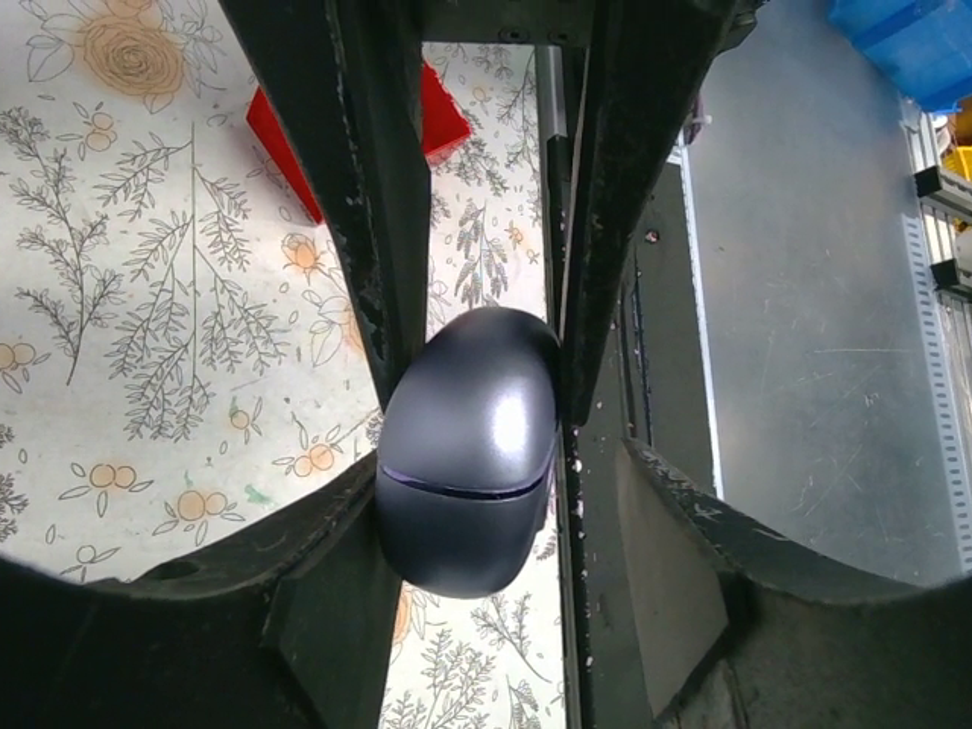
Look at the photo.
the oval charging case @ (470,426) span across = 29 mm
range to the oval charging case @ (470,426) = 101 mm
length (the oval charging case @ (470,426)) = 50 mm
